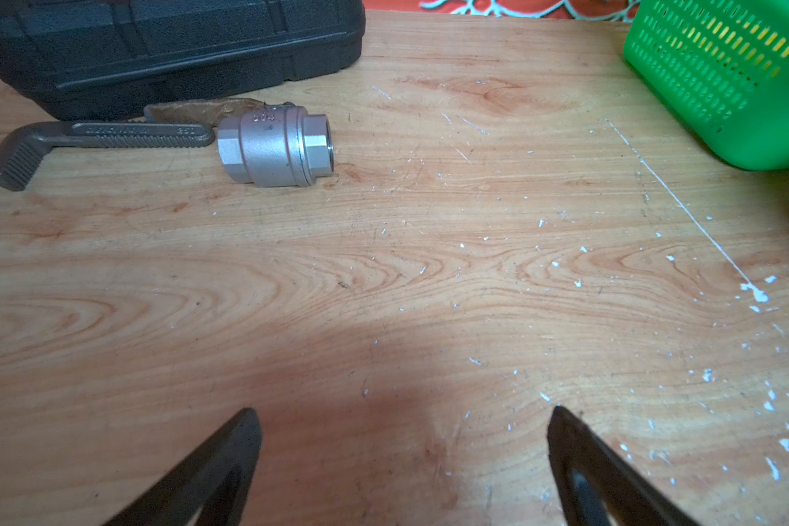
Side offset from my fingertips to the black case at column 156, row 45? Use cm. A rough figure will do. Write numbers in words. Left seventeen centimetres
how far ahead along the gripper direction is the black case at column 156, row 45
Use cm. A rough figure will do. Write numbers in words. Eighteen centimetres
